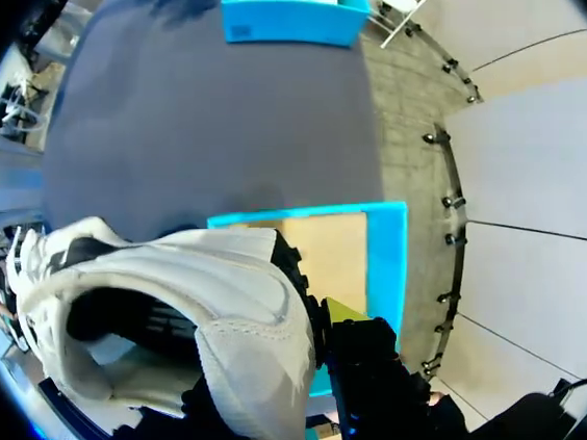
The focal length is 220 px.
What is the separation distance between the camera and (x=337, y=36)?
37.1 centimetres

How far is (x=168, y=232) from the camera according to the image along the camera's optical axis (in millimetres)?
400

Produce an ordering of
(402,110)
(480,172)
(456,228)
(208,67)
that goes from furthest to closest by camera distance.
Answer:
1. (456,228)
2. (402,110)
3. (480,172)
4. (208,67)

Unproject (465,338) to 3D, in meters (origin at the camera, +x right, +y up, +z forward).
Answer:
(1.468, -1.043, 1.244)

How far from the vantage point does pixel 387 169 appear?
1.315 m

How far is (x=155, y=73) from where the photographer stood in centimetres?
35.4

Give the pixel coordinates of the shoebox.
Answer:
[336, 259]

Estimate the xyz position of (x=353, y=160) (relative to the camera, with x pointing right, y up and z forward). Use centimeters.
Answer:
(12.7, 12.7, 44.5)

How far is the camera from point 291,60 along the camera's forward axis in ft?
1.315

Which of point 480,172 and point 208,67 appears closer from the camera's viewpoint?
point 208,67

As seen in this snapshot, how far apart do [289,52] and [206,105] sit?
0.226m

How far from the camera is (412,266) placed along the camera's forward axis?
55.56 inches

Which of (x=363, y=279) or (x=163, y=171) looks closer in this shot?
(x=163, y=171)

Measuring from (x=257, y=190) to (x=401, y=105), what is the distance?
1426 mm

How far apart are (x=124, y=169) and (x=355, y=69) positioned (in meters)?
0.583

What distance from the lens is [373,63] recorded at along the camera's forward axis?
122.6cm

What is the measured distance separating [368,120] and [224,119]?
31.7 cm

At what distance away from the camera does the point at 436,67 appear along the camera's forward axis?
129.2 centimetres
